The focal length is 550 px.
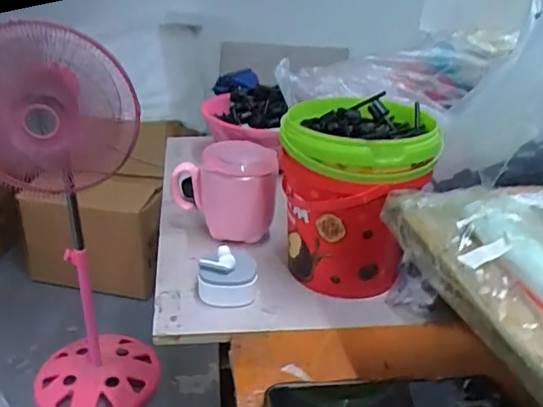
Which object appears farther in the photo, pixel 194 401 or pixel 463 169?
pixel 194 401

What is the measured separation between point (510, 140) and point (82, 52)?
2.349 ft

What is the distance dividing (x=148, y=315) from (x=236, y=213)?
3.761 feet

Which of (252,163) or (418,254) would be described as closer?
(418,254)

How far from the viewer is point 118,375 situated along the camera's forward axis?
1.32 m

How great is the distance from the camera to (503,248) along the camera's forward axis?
0.30 meters

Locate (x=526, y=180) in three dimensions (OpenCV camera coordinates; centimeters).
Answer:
(19.5, -1.7, 43.5)

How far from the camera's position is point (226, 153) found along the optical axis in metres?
0.55

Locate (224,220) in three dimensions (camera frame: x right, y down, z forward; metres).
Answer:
(-0.054, 0.020, 0.617)

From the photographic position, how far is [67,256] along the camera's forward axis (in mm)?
1199

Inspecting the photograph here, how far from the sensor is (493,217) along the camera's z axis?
12.66 inches

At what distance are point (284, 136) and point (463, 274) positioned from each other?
0.726ft

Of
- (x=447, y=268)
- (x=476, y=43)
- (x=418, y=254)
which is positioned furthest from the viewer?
(x=476, y=43)

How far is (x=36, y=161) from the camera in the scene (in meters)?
1.00

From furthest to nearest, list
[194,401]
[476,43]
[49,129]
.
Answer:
[194,401] → [49,129] → [476,43]

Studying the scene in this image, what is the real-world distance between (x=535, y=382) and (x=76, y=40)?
0.88 meters

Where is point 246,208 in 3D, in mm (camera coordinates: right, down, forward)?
(-27, 5, 580)

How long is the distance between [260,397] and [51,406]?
106.9 centimetres

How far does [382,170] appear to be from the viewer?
0.44 m

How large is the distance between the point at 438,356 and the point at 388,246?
96 millimetres

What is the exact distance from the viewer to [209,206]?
1.998 ft

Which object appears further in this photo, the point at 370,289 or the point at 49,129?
the point at 49,129

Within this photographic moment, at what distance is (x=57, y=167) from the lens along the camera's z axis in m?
1.00
